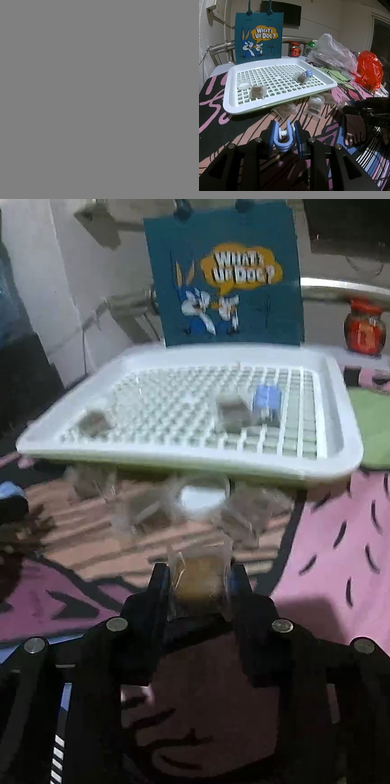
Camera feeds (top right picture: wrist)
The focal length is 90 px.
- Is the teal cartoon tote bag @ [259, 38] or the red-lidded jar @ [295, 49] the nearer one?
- The teal cartoon tote bag.
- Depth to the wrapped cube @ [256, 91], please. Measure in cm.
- Around 19.4cm.
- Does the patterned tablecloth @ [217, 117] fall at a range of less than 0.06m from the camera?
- No.
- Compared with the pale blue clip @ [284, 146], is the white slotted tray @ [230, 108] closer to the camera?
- No.
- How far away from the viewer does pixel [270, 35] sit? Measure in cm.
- Around 39.8cm.
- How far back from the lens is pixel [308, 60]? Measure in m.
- Around 0.527m.
